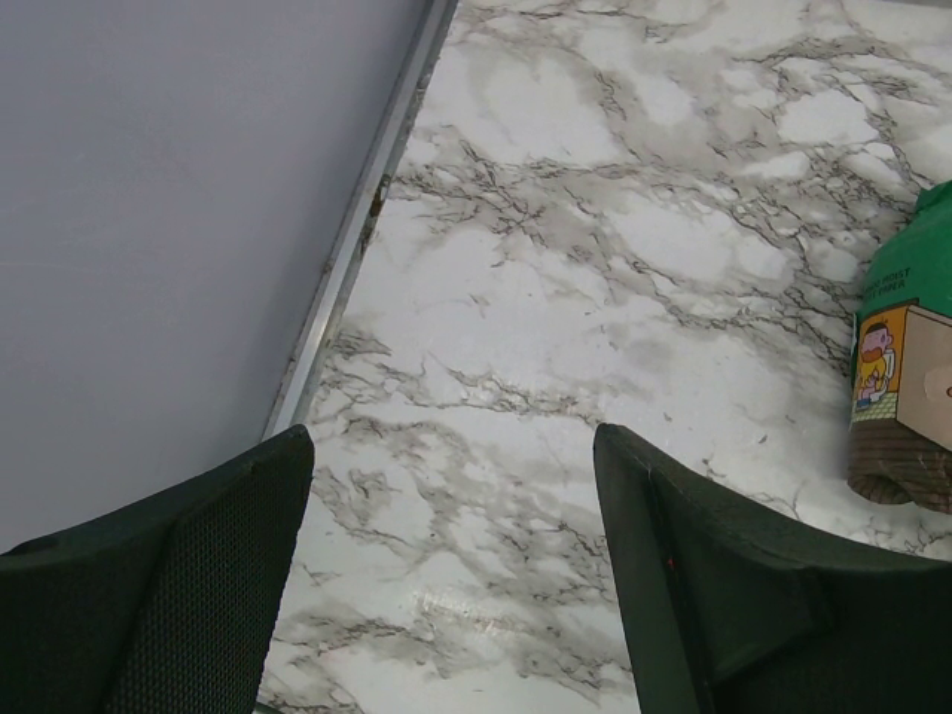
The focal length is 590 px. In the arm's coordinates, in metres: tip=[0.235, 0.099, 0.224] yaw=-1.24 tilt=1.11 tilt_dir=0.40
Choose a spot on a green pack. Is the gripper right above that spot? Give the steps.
Green pack: pixel (900, 423)
Spot straight below the gripper: (515, 474)
Offset right in the image ≈ 0.185 m
Offset up in the image ≈ 0.017 m
Image right, in the arm's axes = (cos(yaw), sin(yaw)) = (cos(-1.24), sin(-1.24)) = (0.325, -0.946)
Image up, in the arm's axes = (-sin(yaw), cos(yaw)) = (0.946, 0.325)
Move = offset right · image right + offset up · image up = 0.185 · (0.325, -0.946) + 0.017 · (0.946, 0.325) = (0.076, -0.169) m
Goal = tip + move = (0.235, 0.099) + (0.076, -0.169) = (0.311, -0.070) m
Distance to move = √(0.076² + (-0.169)²) = 0.185 m
Lined up (within 0.02 m)? 0.185 ≥ 0.02, so no
